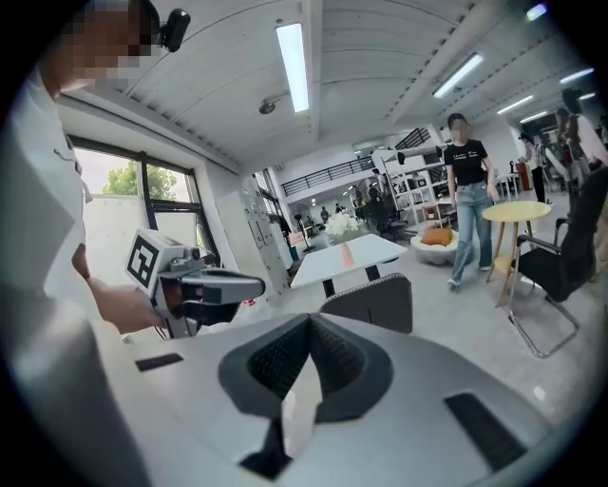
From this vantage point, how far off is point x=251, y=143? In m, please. About 2.323 m
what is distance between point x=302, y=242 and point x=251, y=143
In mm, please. About 2937 mm
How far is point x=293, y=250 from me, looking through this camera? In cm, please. About 366.8 cm
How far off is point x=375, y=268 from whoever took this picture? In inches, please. About 35.7 in
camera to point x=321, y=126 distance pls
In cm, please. About 246.4 cm
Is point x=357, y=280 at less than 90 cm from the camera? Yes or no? No
